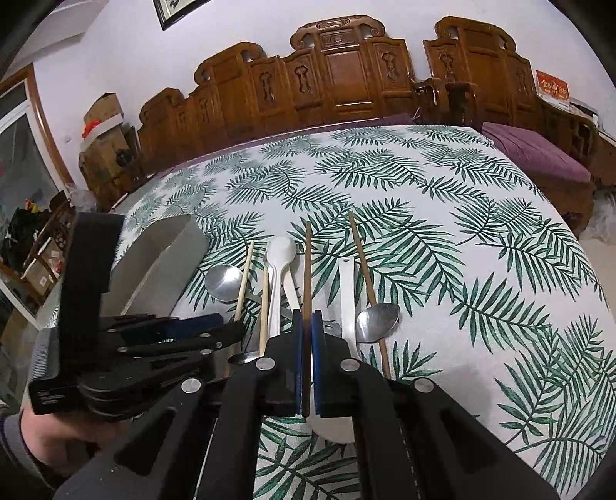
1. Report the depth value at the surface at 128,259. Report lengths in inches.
11.5in
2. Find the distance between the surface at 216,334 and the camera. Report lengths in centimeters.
16.9cm
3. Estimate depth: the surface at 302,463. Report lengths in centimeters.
11.7cm
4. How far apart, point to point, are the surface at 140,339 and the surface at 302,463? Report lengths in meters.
0.151m
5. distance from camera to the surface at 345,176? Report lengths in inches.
14.9in
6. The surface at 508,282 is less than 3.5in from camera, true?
no
